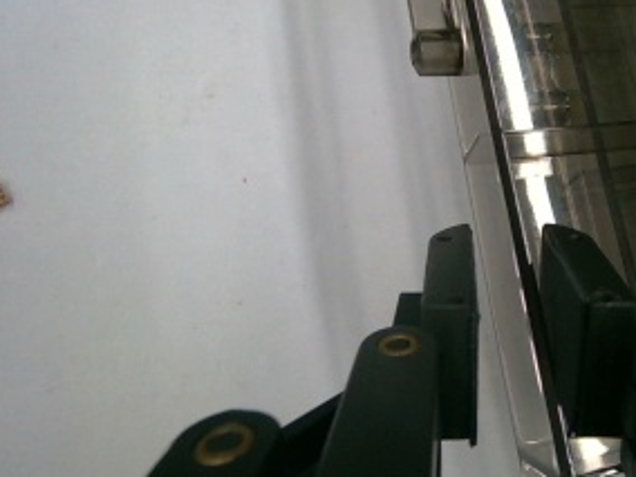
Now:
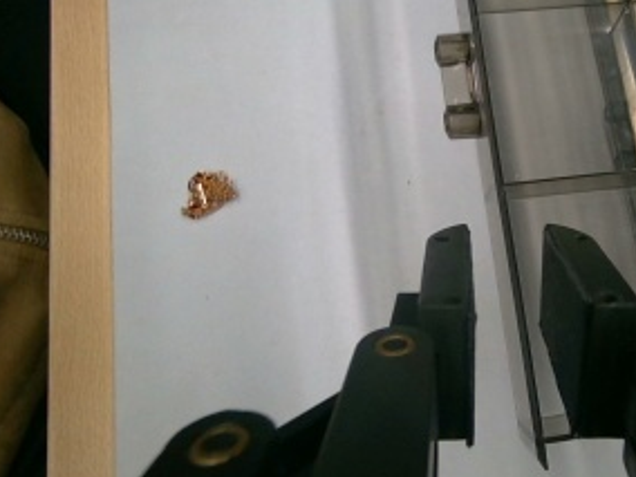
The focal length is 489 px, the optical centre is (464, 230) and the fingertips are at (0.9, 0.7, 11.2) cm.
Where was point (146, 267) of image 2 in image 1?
out of view
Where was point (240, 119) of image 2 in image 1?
[19, 105]
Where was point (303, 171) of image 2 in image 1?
[104, 169]
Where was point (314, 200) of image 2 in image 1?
[118, 205]
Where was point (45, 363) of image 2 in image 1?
out of view
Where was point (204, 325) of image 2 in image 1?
out of view
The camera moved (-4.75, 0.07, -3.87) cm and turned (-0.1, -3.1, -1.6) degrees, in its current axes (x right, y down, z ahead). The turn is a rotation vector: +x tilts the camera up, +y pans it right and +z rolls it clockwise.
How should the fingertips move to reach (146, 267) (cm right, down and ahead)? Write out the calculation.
Match in image 1: out of view, so can't triangulate
Estimated depth ≈ 20.3 cm
Right of the camera ≈ -13.4 cm
Down from the camera ≈ 1.6 cm
From the fingertips = (right, down, depth) - fingertips = (-13.4, 1.6, 20.3) - (0.9, 0.7, 11.2) = (-14.3, 0.9, 9.1) cm
Between the fingers? no
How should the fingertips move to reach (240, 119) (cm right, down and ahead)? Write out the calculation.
Match in image 1: (19, 105)
Lens distortion: small
Corrected for the turn = (19, 105) rotated by (0.1, 3.1, 1.6) degrees = (68, 98)
Parallax in x = 68 - 240 = -172 px
Pixels from centre = 68 - 464 = -396 px
Depth = (focal length · move right - pixels from centre · move ahead) / parallax = (489 · (-4.75) - (-396) · (-3.87)) / (-172) = (-2322.75 - 1532.52) / (-172) = -3855.27 / (-172) = 22.4 cm
Right of the camera = (x - centre x) · depth / focal length = (240 - 464) · 22.4 / 489 = -10.3 cm
Down from the camera = (y - centre y) · depth / focal length = (119 - 230) · 22.4 / 489 = -5.1 cm
From the fingertips = (right, down, depth) - fingertips = (-10.3, -5.1, 22.4) - (0.9, 0.7, 11.2) = (-11.2, -5.8, 11.2) cm
Between the fingers? no
